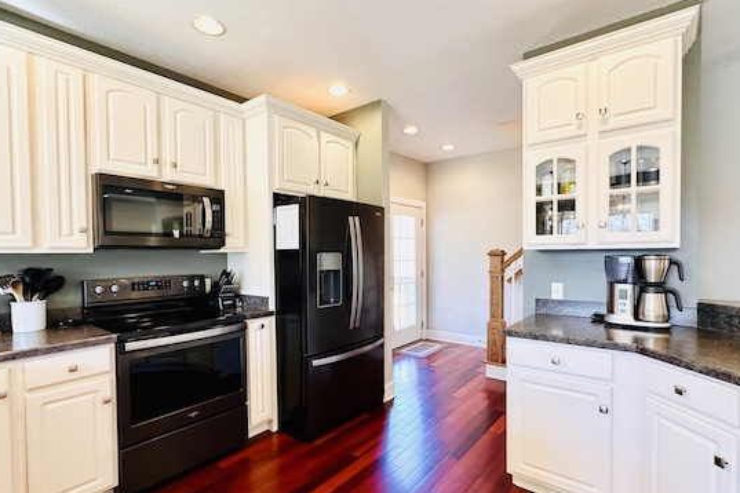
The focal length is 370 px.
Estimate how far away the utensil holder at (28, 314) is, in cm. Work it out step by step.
Edges: (10, 316), (46, 316)
Physical size: about 19.4 cm
Apparent size = 46 - 10 = 36 px
Distance from the camera = focal length * physical size / apparent size = 370 * 19.4 / 36 = 199.4 cm
